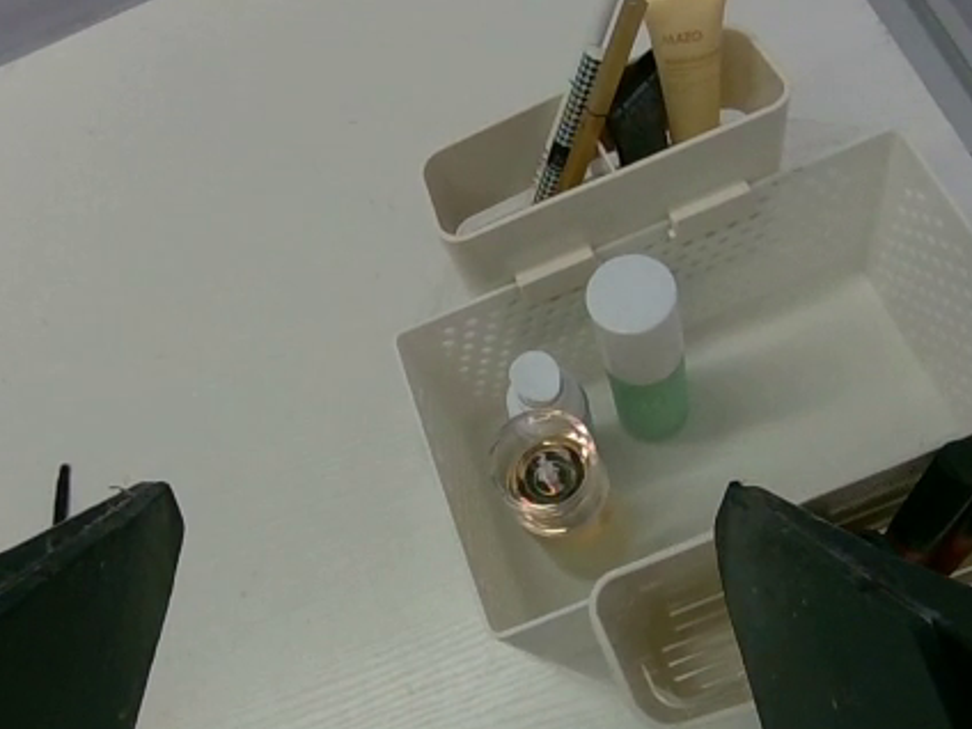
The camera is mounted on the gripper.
Printing this photo line by line beginning at the top, would the beige tube start printing earlier than the small bottle at (x=629, y=292)?
1. yes 2. no
=> 1
If the image gets a direction arrow showing which way the gripper must move to reach the small bottle at (x=629, y=292), does it point right or left?
1. right 2. left
=> 1
The white tray at (x=858, y=333) should sit in the middle of the final image. Adding canvas is not allowed, only trimming: which side, right or left?
1. right 2. left
=> 2
